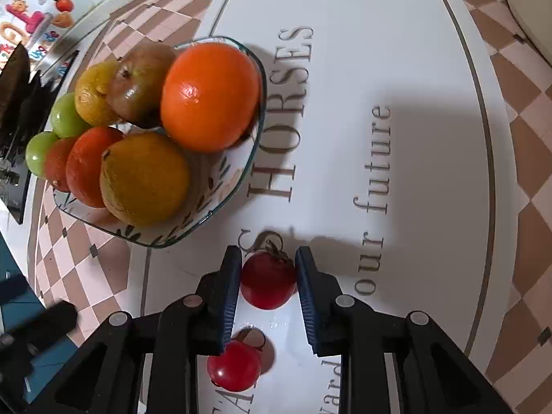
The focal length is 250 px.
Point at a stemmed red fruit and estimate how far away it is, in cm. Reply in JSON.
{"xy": [268, 279], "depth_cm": 11.5}
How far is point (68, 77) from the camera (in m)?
0.36
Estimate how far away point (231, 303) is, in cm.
8.9
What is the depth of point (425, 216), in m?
0.12
